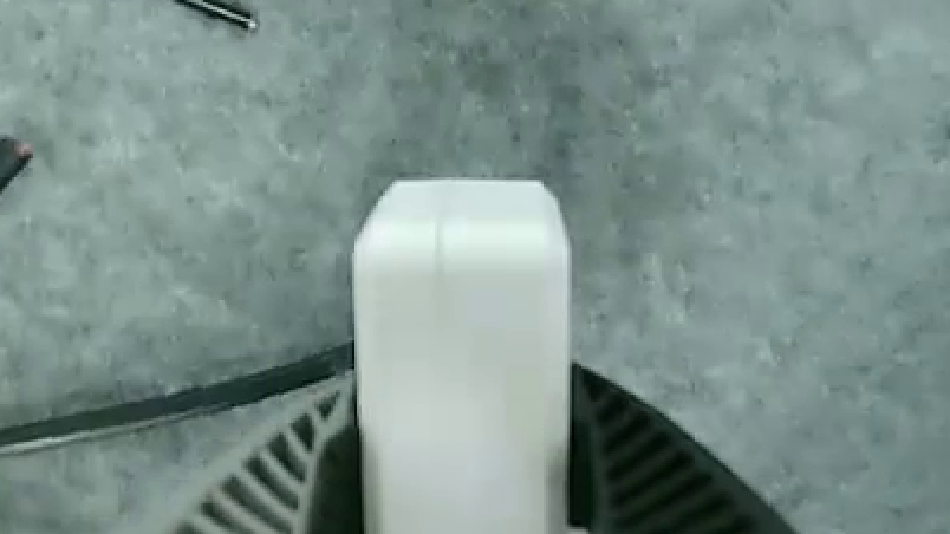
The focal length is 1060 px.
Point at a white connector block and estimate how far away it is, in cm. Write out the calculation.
Position in the image: (462, 261)
Edge pixels: (362, 438), (568, 438)
Size in pixels = 568 - 362 = 206 px
Real size ≈ 2.2 cm
Depth = focal length × real size / size in pixels = 1060 × 2.2 / 206 = 11.3 cm
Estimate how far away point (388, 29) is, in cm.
22.4
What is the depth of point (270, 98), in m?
0.218
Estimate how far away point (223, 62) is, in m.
0.216
